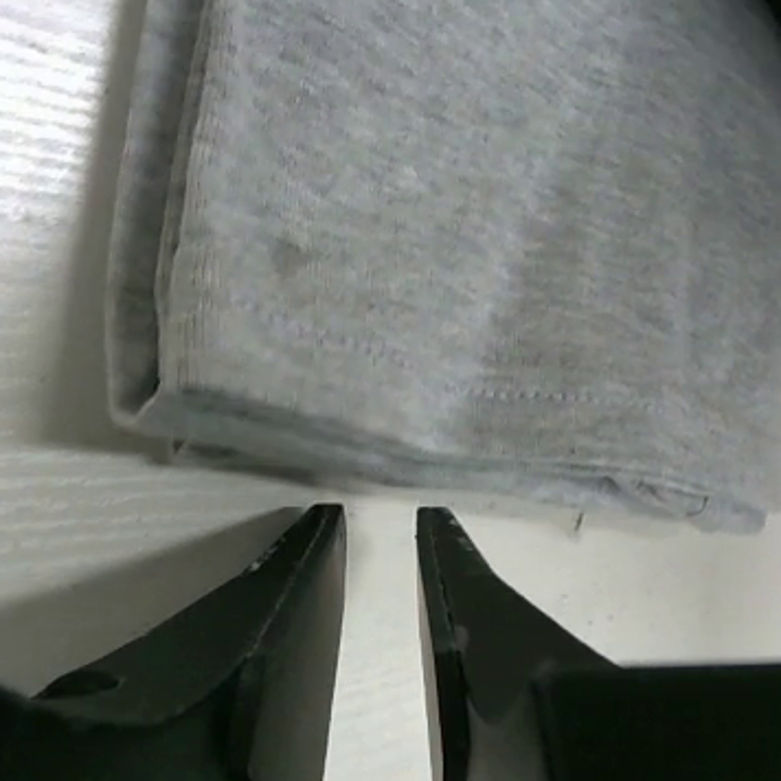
how far till the fingertips are even with the fabric @ x=479, y=156
Roughly is fine. ~51 mm
If you want to line up with the fabric @ x=479, y=156, is it a left or a right move? right
